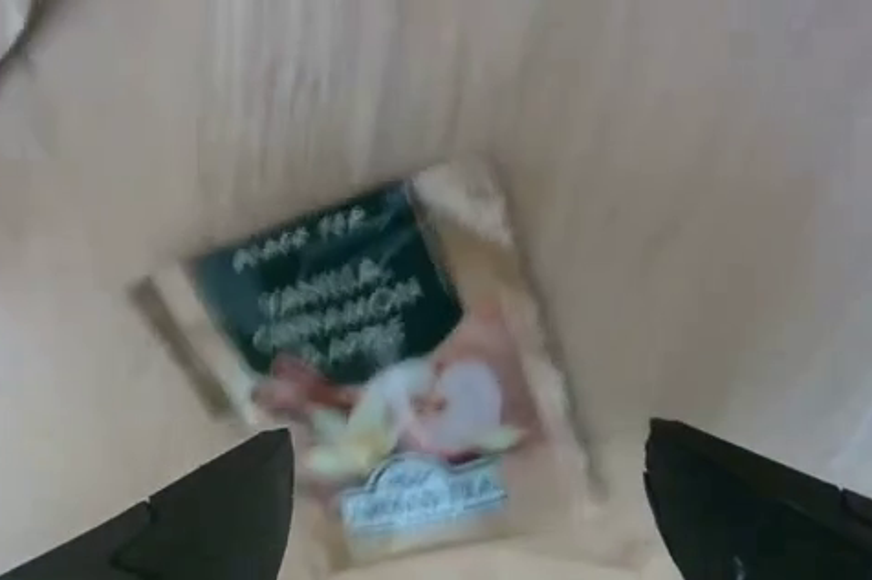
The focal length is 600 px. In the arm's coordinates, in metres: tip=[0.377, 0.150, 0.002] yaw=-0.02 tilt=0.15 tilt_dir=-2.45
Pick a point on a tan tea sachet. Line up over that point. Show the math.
Tan tea sachet: at (389, 396)
Where the gripper would land: (464, 438)
Gap right in the image: about -0.013 m
Gap up in the image: about 0.010 m
Image right, in the arm's axes = (cos(yaw), sin(yaw)) = (cos(-0.02), sin(-0.02)) = (1.000, -0.020)
Image up, in the arm's axes = (-sin(yaw), cos(yaw)) = (0.020, 1.000)
Move = gap right * image right + gap up * image up = -0.013 * (1.000, -0.020) + 0.010 * (0.020, 1.000) = (-0.013, 0.010) m
Target = tip + move = (0.377, 0.150) + (-0.013, 0.010) = (0.364, 0.160) m
Length of the move = sqrt((-0.013)^2 + 0.010^2) = 0.016 m
Lined up already (within 0.02 m)? 0.016 < 0.02, so yes
